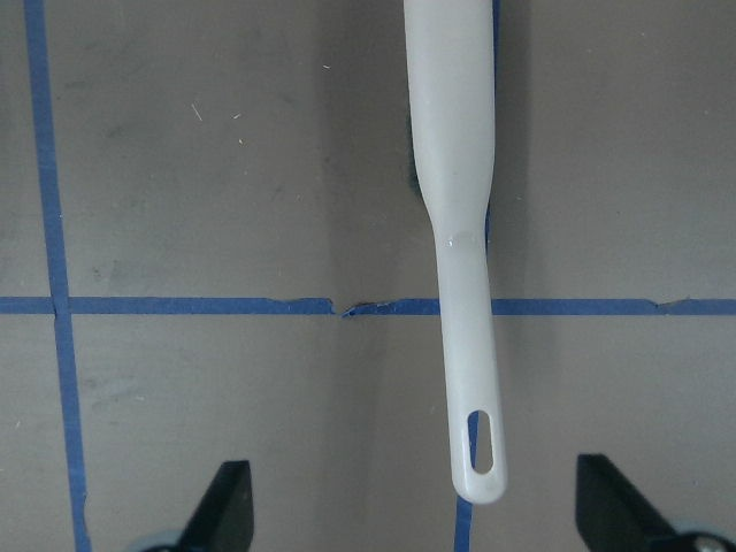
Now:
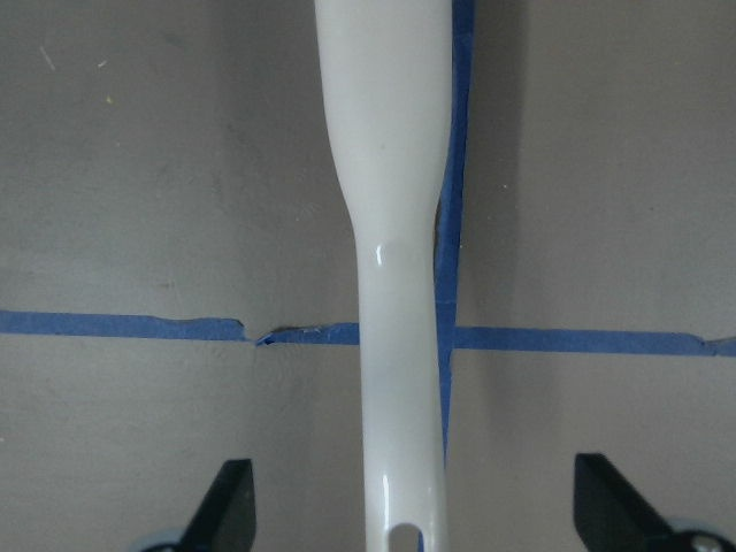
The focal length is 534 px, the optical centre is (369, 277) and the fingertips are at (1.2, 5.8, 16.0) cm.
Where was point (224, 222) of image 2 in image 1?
[321, 227]
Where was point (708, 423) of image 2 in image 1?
[664, 364]
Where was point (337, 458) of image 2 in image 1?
[400, 402]
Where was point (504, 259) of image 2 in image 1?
[518, 249]
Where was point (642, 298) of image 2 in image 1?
[614, 274]
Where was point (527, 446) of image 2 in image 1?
[537, 386]
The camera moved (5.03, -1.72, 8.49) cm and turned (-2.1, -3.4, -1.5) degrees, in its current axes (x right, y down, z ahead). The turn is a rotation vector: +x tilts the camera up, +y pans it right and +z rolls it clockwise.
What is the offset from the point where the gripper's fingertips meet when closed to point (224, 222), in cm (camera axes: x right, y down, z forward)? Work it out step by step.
In image 1: (321, 227)
Lens distortion: small
Without the rotation = (321, 227) rotated by (2.1, 3.4, 1.5) degrees = (354, 207)
Disparity in x = 354 - 224 = 130 px
Pixels from centre = 354 - 369 = -15 px
Depth = (focal length · move right - pixels from centre · move ahead) / disparity = (534 · 5.03 - (-15) · 8.49) / 130 = (2686.02 - (-127.35)) / 130 = 2813.37 / 130 = 21.6 cm
Right of the camera = (x - centre x) · depth / focal length = (224 - 369) · 21.6 / 534 = -5.9 cm
Down from the camera = (y - centre y) · depth / focal length = (222 - 277) · 21.6 / 534 = -2.2 cm
From the fingertips = (right, down, depth) - fingertips = (-5.9, -2.2, 21.6) - (1.2, 5.8, 16.0) = (-7.1, -8.0, 5.6) cm
Between the fingers? no
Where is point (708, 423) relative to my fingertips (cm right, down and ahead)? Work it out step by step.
In image 1: (664, 364)
Lens distortion: small
Without the rotation = (664, 364) rotated by (2.1, 3.4, 1.5) degrees = (703, 355)
Disparity in y = 355 - 423 = -68 px
Pixels from centre = 355 - 277 = 78 px
Depth = (focal length · move down - pixels from centre · move ahead) / disparity = (534 · (-1.72) - 78 · 8.49) / (-68) = (-918.48 - 662.22) / (-68) = -1580.7 / (-68) = 23.2 cm
Right of the camera = (x - centre x) · depth / focal length = (708 - 369) · 23.2 / 534 = 14.7 cm
Down from the camera = (y - centre y) · depth / focal length = (423 - 277) · 23.2 / 534 = 6.3 cm
From the fingertips = (right, down, depth) - fingertips = (14.7, 6.3, 23.2) - (1.2, 5.8, 16.0) = (13.5, 0.5, 7.2) cm
Between the fingers? no
